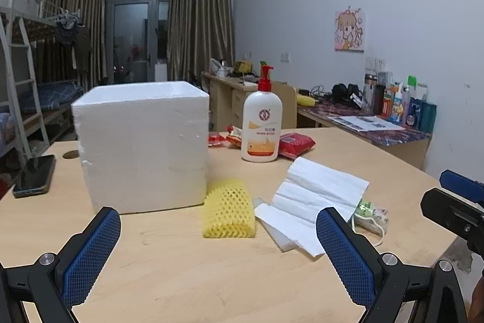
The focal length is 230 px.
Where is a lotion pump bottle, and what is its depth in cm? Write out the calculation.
Pixel: (262, 123)
Endpoints: (260, 162), (265, 62)
Apparent span = √((265 − 260)² + (162 − 62)²) = 100 px
Actual span ≈ 20.0 cm
Depth = focal length × actual span / apparent span = 230 × 20.0 / 100 = 46.0 cm
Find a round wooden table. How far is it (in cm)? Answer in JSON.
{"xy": [177, 274], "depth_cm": 20.6}
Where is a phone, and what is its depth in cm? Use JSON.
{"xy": [36, 175], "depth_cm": 34.4}
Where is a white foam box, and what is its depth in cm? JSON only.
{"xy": [142, 145], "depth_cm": 27.3}
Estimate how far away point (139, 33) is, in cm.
335.1
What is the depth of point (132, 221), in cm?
28.5
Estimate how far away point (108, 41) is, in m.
3.198
